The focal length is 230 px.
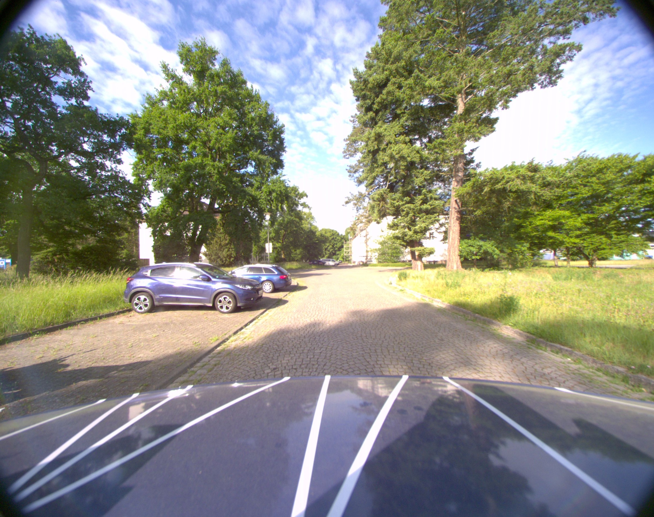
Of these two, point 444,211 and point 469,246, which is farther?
point 444,211

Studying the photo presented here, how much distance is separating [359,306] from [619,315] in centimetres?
622

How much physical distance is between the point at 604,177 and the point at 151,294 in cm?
3173

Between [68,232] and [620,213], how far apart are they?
177 feet

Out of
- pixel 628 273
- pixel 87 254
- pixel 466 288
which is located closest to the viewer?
pixel 466 288

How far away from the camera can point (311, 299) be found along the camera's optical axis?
1018 cm

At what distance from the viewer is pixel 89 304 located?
706 cm

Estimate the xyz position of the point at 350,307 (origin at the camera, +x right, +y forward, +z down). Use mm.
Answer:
(775, 7993, 1616)

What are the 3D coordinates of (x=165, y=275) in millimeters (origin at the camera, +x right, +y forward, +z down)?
(-5855, 8281, 510)

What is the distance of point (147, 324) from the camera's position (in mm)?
6520

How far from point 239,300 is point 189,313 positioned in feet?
7.23

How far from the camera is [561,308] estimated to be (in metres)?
6.05

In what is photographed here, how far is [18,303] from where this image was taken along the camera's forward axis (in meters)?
5.95

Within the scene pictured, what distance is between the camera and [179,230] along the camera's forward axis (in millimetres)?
23572

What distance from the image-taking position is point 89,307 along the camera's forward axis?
7.08 m

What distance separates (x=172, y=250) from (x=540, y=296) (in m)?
29.5

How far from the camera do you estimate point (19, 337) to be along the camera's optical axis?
4.96m

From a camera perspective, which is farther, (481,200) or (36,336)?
(481,200)

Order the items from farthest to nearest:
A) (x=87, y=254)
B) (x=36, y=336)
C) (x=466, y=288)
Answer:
(x=87, y=254) > (x=466, y=288) > (x=36, y=336)

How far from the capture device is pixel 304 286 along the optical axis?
50.9 feet

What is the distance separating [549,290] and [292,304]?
933cm

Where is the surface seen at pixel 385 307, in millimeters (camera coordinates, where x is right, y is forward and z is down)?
(2009, 8037, 1614)

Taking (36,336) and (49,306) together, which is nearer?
(36,336)
